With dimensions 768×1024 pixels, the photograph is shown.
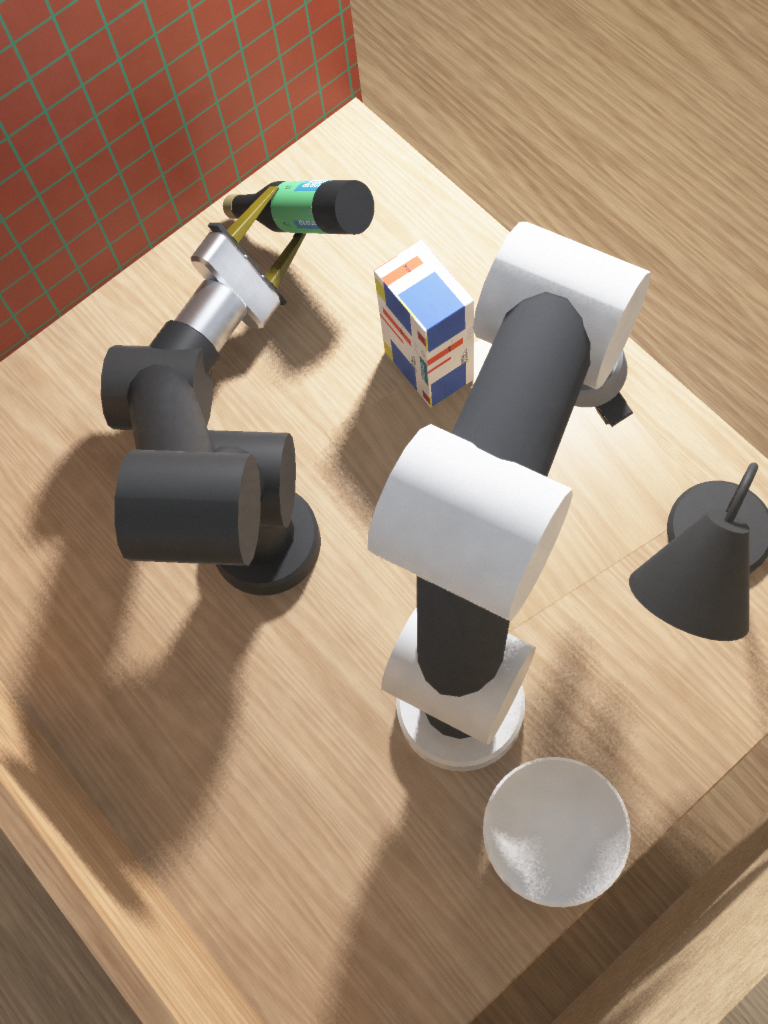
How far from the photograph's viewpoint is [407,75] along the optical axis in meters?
2.508

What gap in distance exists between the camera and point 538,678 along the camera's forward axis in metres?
1.317

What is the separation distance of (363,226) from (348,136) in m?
0.272

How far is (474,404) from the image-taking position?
901mm

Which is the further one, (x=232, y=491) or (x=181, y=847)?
(x=181, y=847)

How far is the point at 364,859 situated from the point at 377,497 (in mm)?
403

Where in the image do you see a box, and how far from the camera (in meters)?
(426,323), 1.287 meters

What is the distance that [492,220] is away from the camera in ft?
5.054

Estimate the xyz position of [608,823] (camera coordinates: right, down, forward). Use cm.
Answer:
(22.6, 31.4, 123.5)

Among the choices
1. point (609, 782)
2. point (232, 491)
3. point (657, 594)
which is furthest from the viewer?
point (609, 782)

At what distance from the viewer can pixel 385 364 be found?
147.4 cm

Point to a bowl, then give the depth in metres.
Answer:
(556, 832), 1.252 metres

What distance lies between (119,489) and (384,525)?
0.880 feet

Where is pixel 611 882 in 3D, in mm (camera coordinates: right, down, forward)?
(220, 358, 1184)

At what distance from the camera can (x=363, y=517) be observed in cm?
140.1

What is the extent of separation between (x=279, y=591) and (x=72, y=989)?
0.908 meters

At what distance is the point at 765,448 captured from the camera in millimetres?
2144

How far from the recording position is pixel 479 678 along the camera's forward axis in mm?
1067

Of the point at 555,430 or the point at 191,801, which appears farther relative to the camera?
the point at 191,801
